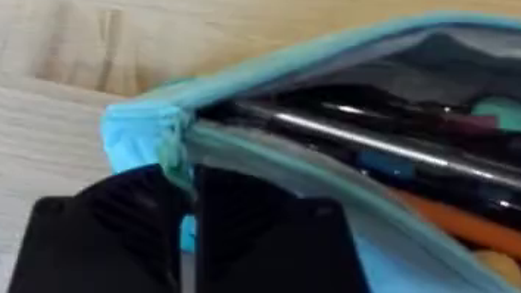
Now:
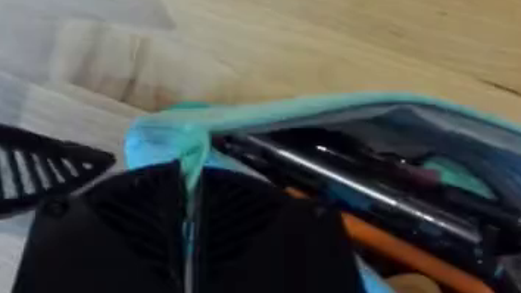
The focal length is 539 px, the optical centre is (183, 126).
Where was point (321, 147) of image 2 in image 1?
[342, 107]
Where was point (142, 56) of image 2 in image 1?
[115, 33]
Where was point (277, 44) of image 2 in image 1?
out of view
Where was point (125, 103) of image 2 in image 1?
[102, 92]
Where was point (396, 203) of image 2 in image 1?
[447, 164]
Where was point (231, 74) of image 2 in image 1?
[222, 37]
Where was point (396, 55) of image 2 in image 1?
out of view
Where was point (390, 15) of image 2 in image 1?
out of view
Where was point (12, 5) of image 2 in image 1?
out of view
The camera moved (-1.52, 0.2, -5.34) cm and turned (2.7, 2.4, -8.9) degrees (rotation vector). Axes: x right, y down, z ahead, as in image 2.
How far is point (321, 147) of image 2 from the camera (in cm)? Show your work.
Same point in image 1: (342, 107)
Lens distortion: small
Without the rotation = (342, 107) rotated by (-2.7, -2.4, 8.9) degrees = (317, 155)
Disparity in y = 155 − 147 = 8 px, too small to triangulate
Estimated depth ≈ 27.0 cm
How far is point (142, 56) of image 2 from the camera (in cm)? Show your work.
Same point in image 1: (115, 33)
Lens distortion: small
Without the rotation = (115, 33) rotated by (-2.7, -2.4, 8.9) degrees = (106, 47)
Disparity in x = 106 − 142 = -36 px
Pixels from centre = 106 − 183 = -77 px
Depth = (focal length × move right − pixels from centre × move ahead) / disparity = (539 × (-1.52) − (-77) × (-5.34)) / (-36) = (-819.28 − 411.18) / (-36) = -1230.46 / (-36) = 34.2 cm
